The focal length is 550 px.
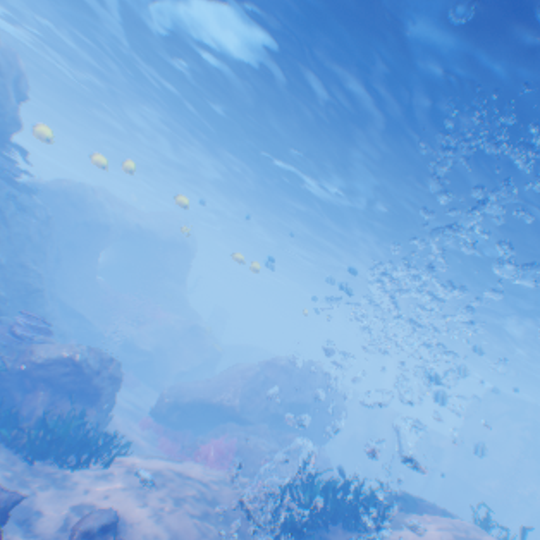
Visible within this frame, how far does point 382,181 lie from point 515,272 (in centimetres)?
675

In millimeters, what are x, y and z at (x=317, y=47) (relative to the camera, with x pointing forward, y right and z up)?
(14992, 1317, 5898)

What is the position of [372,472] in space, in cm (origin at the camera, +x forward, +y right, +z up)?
(3610, 699, -1374)

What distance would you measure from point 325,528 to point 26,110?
1769 inches

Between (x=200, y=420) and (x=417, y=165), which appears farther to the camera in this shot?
(x=200, y=420)

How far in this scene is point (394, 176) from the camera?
19707 mm

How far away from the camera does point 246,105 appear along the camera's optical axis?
21.2 meters

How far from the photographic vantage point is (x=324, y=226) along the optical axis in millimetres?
30817

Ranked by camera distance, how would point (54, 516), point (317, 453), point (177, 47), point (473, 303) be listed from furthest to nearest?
point (473, 303), point (317, 453), point (177, 47), point (54, 516)

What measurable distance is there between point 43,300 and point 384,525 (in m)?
15.8

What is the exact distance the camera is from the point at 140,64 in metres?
23.4

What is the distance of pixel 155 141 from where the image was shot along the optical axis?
111 ft

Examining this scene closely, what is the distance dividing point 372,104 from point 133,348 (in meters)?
20.3

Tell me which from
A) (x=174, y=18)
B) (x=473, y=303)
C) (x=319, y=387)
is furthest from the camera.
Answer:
(x=473, y=303)

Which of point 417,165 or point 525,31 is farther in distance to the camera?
point 417,165

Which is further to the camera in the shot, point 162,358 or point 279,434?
point 162,358

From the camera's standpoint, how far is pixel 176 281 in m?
38.9

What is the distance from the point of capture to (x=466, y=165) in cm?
1625

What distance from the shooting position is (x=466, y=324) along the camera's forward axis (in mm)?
33891

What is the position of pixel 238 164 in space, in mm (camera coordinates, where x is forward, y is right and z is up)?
(28824, -1534, 5345)

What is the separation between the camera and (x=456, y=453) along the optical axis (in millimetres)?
35344

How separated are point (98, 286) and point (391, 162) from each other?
1989cm

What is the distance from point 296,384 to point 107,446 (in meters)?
12.3
